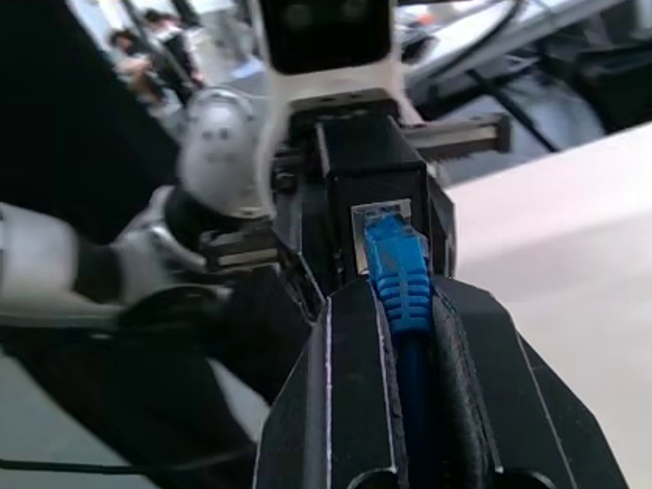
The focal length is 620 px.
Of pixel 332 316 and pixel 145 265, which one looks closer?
pixel 332 316

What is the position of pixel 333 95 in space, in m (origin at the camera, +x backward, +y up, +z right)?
(-0.208, 0.049, 0.003)

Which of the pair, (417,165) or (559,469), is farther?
(417,165)

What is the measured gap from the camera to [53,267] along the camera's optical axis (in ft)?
1.092

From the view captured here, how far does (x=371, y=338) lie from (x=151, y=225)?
292 mm

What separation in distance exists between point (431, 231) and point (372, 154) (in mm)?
26

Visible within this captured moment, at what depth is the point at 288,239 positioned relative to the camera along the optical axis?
6.74 inches

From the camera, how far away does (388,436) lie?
65mm

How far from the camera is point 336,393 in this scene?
0.230 feet

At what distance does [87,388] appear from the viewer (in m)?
0.780

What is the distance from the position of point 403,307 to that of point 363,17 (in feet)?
0.426

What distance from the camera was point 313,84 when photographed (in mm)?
205

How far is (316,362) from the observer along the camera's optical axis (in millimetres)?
77

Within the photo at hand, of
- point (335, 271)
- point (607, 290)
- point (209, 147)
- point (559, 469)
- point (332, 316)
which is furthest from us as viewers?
point (607, 290)

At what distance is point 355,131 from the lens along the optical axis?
0.184m

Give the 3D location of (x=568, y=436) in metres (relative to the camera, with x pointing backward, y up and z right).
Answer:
(-0.062, -0.020, 0.025)

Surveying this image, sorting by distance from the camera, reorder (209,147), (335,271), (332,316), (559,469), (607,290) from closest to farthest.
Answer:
(559,469) → (332,316) → (335,271) → (209,147) → (607,290)

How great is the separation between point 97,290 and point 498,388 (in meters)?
0.311

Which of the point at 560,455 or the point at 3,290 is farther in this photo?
the point at 3,290

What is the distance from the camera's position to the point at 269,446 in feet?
0.228

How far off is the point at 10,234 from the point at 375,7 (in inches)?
9.33

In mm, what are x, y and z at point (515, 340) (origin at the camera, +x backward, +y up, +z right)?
(-73, -11, 23)
